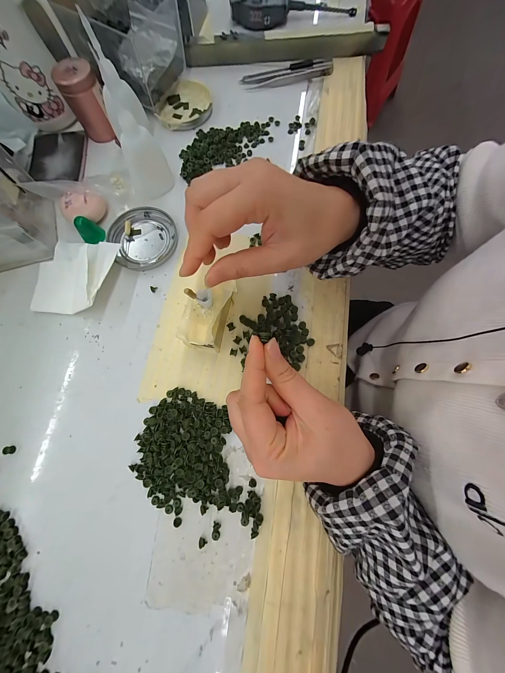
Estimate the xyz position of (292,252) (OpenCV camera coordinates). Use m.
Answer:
(0.028, -0.060, 0.177)

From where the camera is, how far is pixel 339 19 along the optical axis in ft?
1.269

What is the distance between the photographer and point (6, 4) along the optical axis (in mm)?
248

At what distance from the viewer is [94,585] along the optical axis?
209 mm

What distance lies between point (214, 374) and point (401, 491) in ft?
0.565

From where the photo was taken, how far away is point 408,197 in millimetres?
203

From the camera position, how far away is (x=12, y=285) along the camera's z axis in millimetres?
278

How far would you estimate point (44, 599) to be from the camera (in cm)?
20.7

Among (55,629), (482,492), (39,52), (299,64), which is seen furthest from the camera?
(299,64)

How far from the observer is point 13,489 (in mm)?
227

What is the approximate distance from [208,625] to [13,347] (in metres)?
0.319

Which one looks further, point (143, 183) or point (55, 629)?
point (143, 183)

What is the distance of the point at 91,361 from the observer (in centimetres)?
25.7

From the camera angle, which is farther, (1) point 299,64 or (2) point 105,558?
(1) point 299,64

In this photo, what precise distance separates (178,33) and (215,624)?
0.624m

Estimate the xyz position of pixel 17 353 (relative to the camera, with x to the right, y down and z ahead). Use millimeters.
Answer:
(-249, 18, 262)

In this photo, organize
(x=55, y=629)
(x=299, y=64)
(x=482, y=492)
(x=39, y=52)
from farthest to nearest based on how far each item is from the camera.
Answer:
(x=299, y=64)
(x=39, y=52)
(x=55, y=629)
(x=482, y=492)

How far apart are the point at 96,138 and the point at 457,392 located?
1.633 ft

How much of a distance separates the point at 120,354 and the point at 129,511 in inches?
5.74

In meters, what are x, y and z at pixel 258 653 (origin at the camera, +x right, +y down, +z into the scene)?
(0.004, 0.246, 0.192)

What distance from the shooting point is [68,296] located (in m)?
0.271

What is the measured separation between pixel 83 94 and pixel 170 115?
0.102 m

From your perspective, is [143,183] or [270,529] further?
[143,183]
